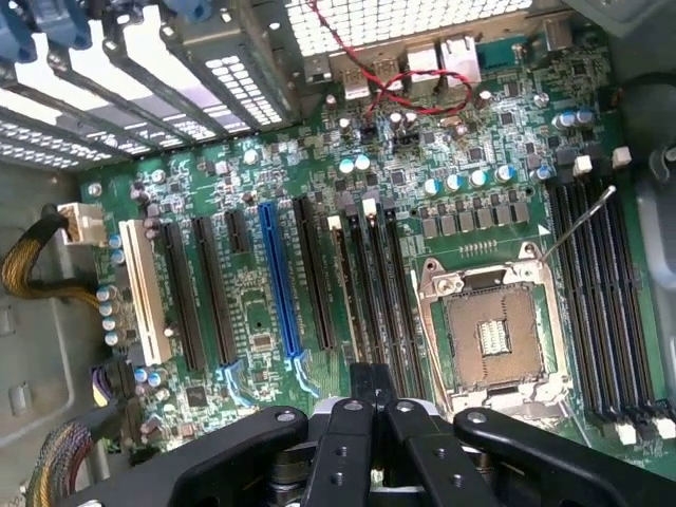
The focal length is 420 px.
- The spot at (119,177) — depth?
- Its depth is about 25.6 cm.
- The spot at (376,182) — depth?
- Its depth is about 24.5 cm.
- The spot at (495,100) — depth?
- Its depth is about 23.9 cm.
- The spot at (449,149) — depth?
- Its depth is about 24.1 cm.
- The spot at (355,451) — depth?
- Its depth is about 8.7 cm.
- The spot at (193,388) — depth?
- Its depth is about 25.7 cm.
